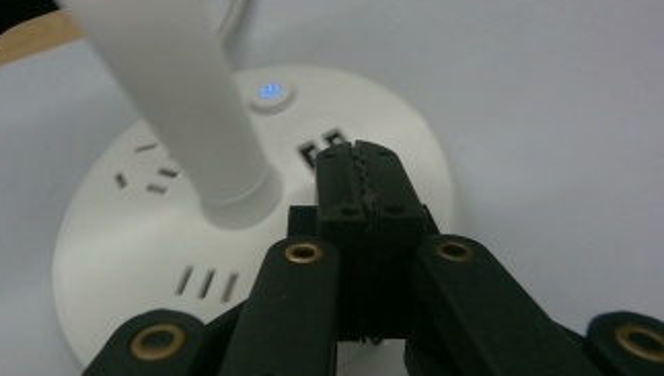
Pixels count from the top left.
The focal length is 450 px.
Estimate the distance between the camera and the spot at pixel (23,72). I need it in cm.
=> 23.9 cm
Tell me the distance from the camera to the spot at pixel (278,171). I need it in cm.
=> 12.7 cm
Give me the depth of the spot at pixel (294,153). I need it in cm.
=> 13.0 cm
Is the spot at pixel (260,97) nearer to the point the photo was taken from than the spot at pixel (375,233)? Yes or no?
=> no
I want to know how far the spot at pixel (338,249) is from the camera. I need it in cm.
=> 7.4 cm
